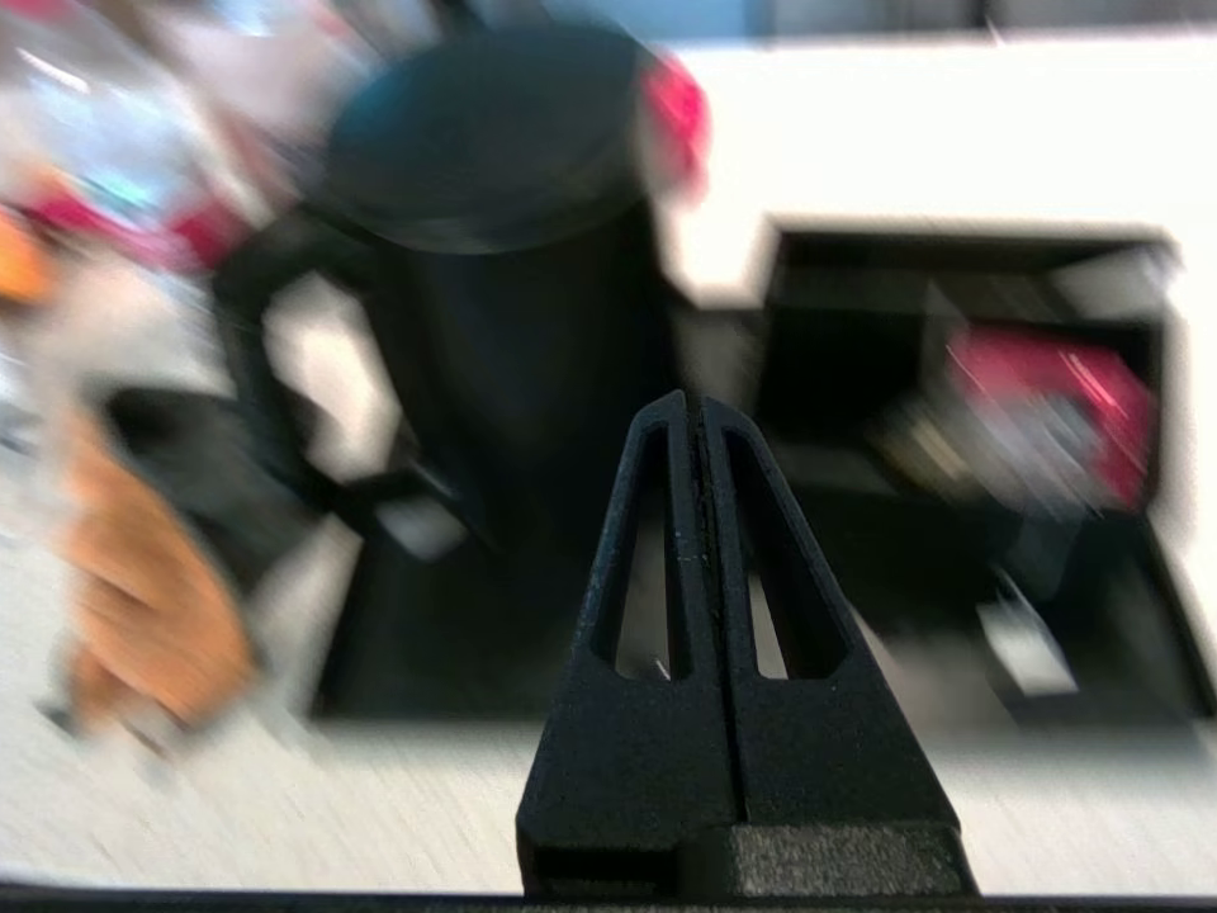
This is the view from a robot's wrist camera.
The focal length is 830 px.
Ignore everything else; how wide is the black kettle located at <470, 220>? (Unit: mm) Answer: 152
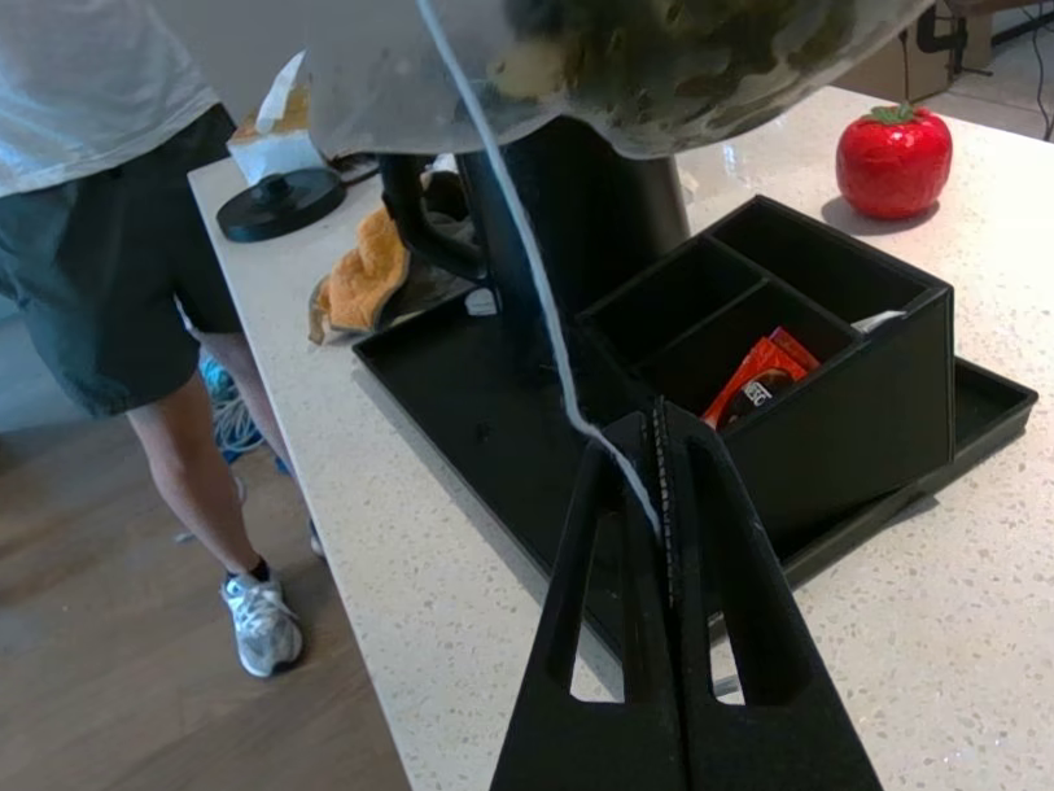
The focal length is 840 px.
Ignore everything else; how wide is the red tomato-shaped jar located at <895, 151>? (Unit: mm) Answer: 73
